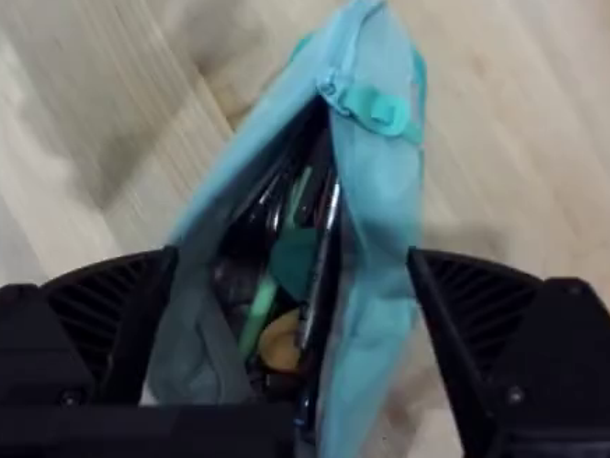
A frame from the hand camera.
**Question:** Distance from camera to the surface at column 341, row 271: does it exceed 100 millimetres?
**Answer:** yep

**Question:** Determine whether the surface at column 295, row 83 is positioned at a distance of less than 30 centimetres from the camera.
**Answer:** yep

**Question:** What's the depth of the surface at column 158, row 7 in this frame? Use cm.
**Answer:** 29.9 centimetres

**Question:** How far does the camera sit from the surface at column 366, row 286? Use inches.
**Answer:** 9.1 inches

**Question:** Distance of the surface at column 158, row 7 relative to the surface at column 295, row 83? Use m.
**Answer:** 0.126 metres

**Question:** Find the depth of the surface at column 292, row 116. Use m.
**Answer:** 0.230 metres

